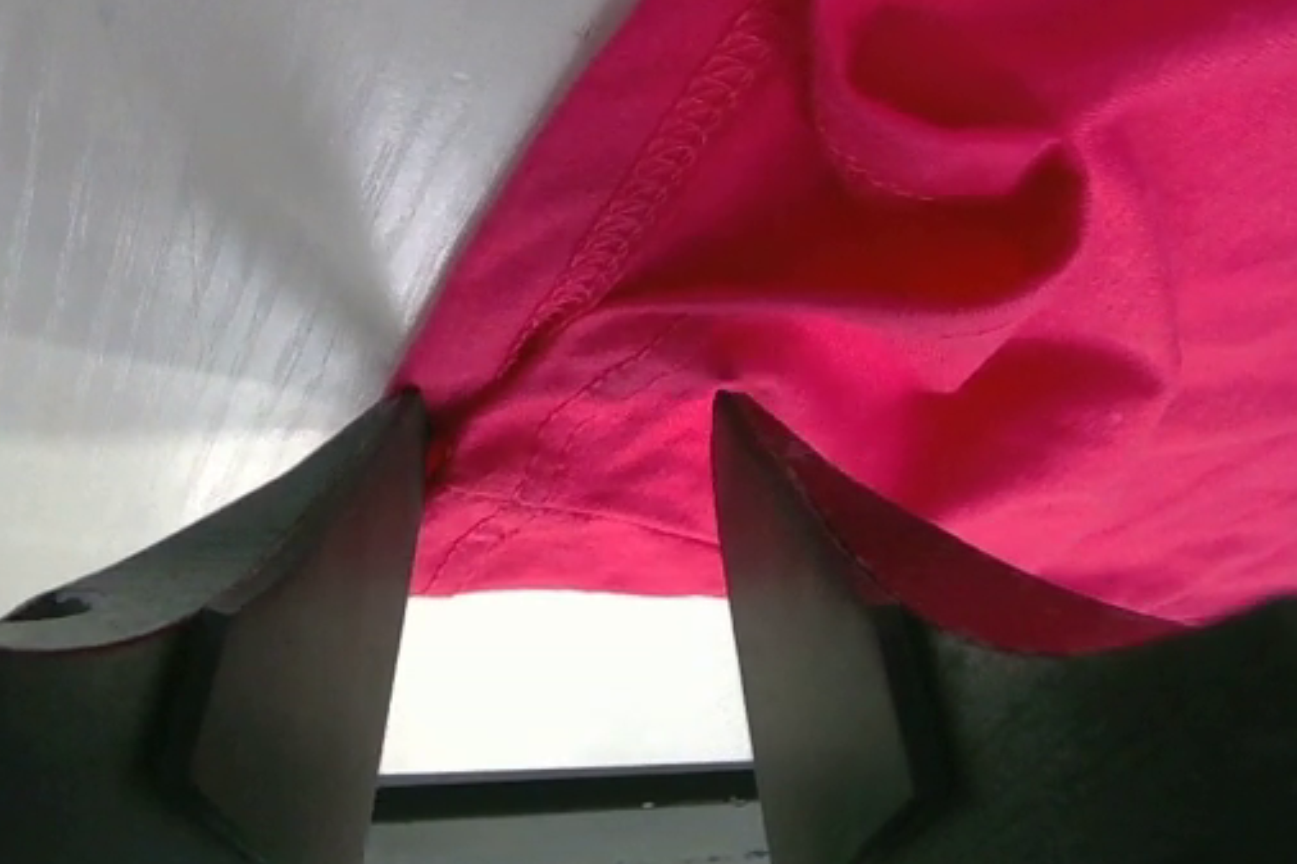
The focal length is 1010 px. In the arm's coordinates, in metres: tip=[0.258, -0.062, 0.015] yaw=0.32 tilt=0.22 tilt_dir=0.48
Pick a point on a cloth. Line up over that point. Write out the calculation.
Cloth: at (975, 147)
Spot straight below the gripper: (563, 408)
Gap right in the picture ≈ 0.045 m
Gap up in the picture ≈ 0.051 m
Picture right, in the arm's axes = (cos(yaw), sin(yaw)) = (cos(0.32), sin(0.32)) = (0.949, 0.315)
Picture up, in the arm's axes = (-sin(yaw), cos(yaw)) = (-0.315, 0.949)
Move = gap right × picture right + gap up × picture up = 0.045 × (0.949, 0.315) + 0.051 × (-0.315, 0.949) = (0.027, 0.063) m
New position = tip + move = (0.258, -0.062) + (0.027, 0.063) = (0.285, 0.001) m
Distance to move = √(0.027² + 0.063²) = 0.069 m
Lined up to begin with (within 0.02 m)? 0.069 ≥ 0.02, so no
